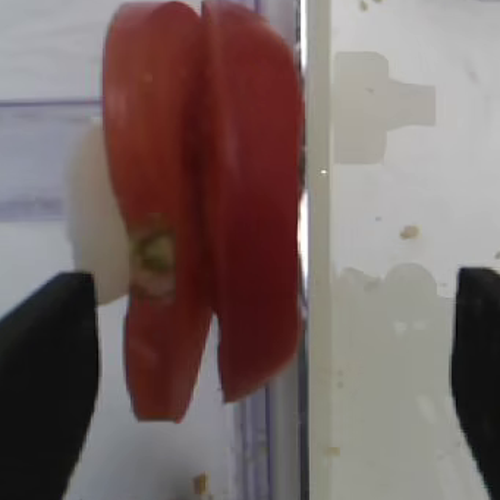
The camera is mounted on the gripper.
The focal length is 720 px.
In the gripper's forward direction, the gap from the tips to the upright tomato slices at <206, 206> measures 2.7 cm.
The up/down move of the end effector in its own frame that lines it up with the upright tomato slices at <206, 206> is 0.8 cm up.
The off-center distance of the upright tomato slices at <206, 206> from the gripper centerline is 1.4 cm to the left.
